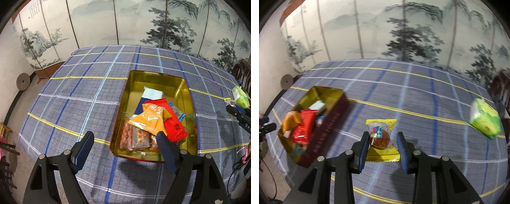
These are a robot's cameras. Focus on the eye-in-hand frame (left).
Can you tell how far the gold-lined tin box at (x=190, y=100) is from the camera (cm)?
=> roughly 20.7 centimetres
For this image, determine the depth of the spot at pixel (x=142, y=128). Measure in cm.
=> roughly 15.5 centimetres
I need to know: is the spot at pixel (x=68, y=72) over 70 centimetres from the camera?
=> nope
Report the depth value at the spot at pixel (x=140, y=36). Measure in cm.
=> roughly 79.7 centimetres
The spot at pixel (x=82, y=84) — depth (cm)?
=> roughly 32.7 centimetres
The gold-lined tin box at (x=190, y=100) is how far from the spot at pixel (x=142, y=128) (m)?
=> roughly 0.158 metres
